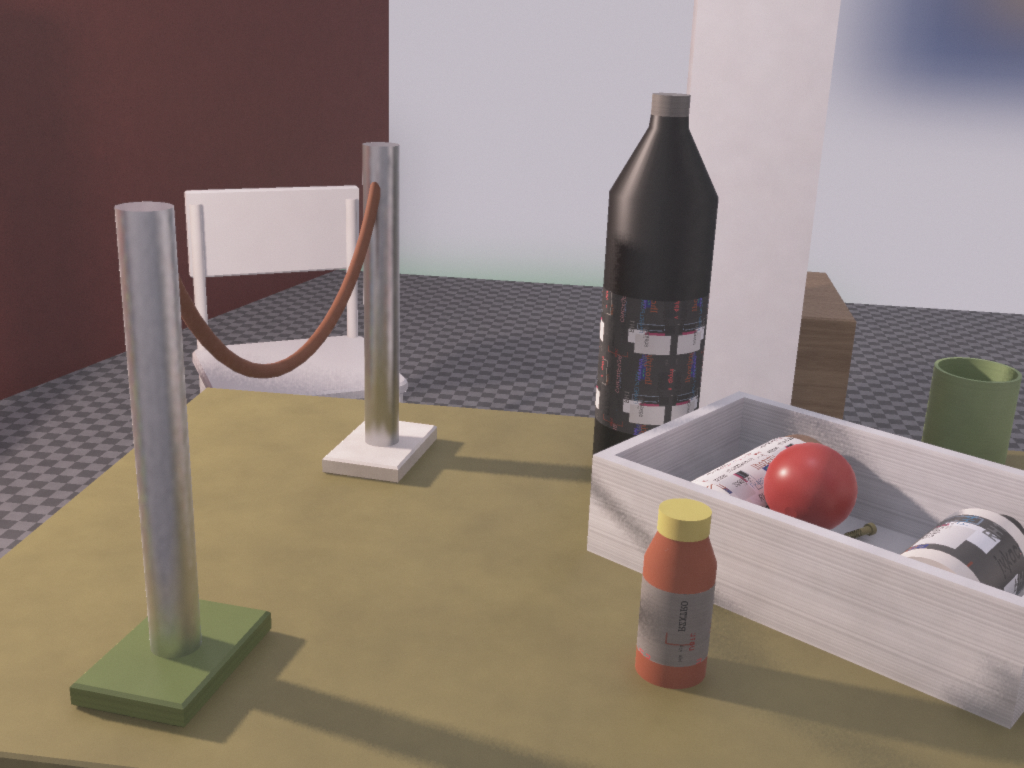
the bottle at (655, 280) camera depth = 0.87m.
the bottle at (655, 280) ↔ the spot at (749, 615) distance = 0.28m.
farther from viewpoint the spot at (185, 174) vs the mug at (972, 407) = The spot at (185, 174).
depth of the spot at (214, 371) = 2.58m.
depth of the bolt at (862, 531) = 0.83m.
